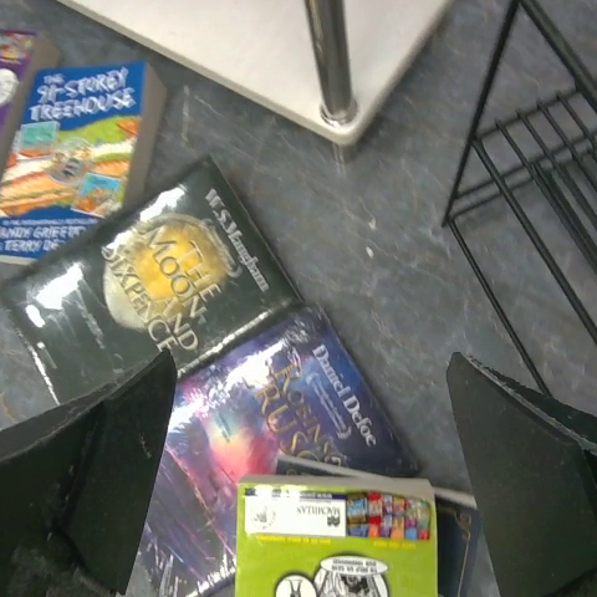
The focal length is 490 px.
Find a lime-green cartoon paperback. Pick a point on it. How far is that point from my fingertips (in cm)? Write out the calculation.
Where the fingertips would meet: at (311, 367), depth ≈ 14.9 cm
Lime-green cartoon paperback: at (315, 535), depth ≈ 31.4 cm
Ahead = object depth - fingertip depth = 31.4 - 14.9 = 16.5 cm
Right of the fingertips ≈ 0.1 cm
Down from the fingertips ≈ 13.2 cm
Distance = √(ahead² + right² + down²) = √(16.5² + 0.1² + 13.2²) = 21.1 cm
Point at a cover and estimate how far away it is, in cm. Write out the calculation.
Position in the image: (177, 274)
Opposite edges: (37, 362), (255, 228)
Size in the image = √((255 - 37)² + (362 - 228)²) = 256 px
Real size ≈ 21.2 cm
Depth = focal length · real size / size in the image = 490 · 21.2 / 256 = 40.6 cm
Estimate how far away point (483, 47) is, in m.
0.451
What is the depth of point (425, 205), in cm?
42.2
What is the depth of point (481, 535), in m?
0.342
